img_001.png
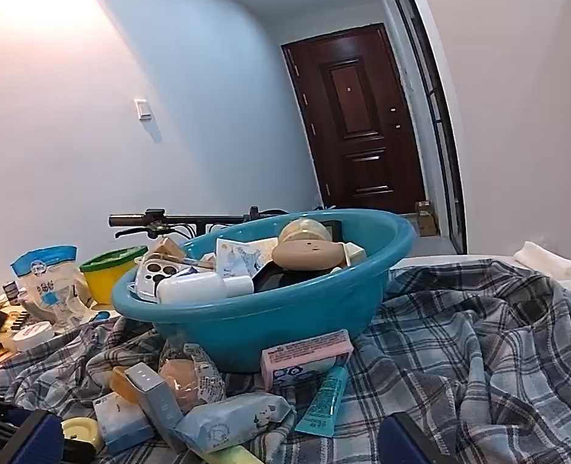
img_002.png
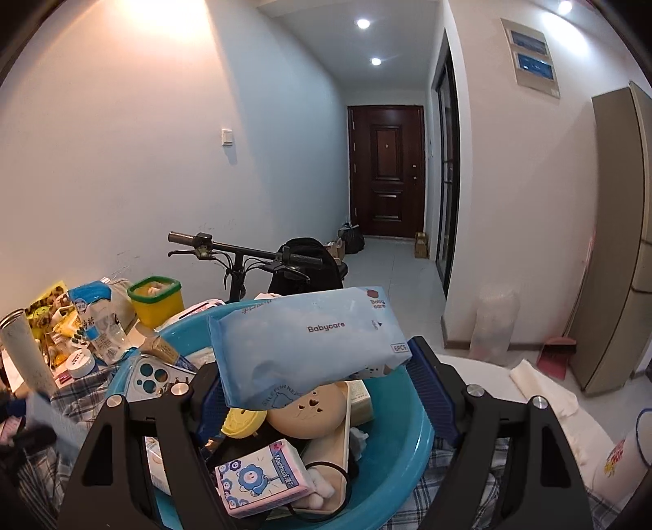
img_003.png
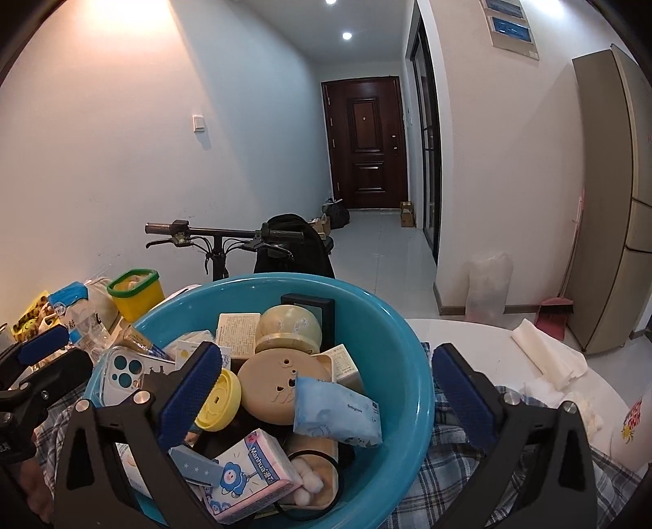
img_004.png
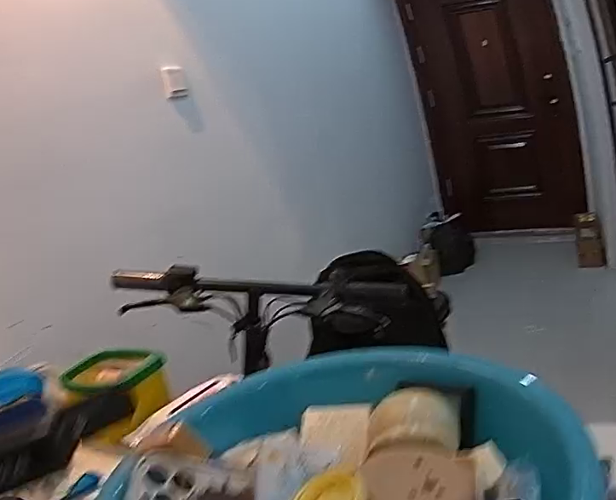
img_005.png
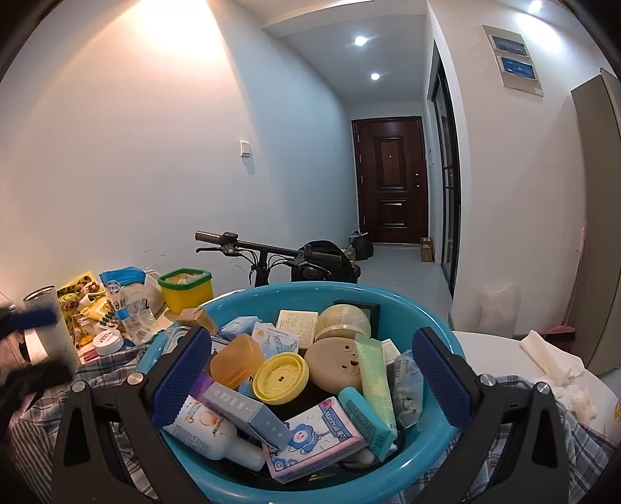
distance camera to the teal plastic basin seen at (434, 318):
9.8 inches
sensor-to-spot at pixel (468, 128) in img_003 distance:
37.2 inches
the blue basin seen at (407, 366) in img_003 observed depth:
7.0 inches
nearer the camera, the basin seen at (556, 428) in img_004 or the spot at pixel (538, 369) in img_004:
the basin seen at (556, 428) in img_004
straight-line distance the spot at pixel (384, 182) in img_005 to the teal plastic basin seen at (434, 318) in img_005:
149.5 inches
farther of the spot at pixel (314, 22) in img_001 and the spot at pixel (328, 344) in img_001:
the spot at pixel (314, 22) in img_001
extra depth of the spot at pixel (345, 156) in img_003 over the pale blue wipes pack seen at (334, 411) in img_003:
135.3 inches
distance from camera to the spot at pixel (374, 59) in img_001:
147.6 inches
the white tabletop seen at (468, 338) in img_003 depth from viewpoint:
12.6 inches
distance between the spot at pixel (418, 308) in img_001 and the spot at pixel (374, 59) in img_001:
157.3 inches
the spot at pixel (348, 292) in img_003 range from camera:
11.2 inches
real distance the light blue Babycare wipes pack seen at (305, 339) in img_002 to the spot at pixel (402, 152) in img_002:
155.2 inches
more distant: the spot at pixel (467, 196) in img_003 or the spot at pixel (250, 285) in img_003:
the spot at pixel (467, 196) in img_003
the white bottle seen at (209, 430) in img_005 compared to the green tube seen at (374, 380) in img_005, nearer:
the white bottle
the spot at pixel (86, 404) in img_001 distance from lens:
11.9 inches
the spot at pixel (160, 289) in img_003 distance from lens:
17.7 inches
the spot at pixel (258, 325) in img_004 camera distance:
33.3 inches
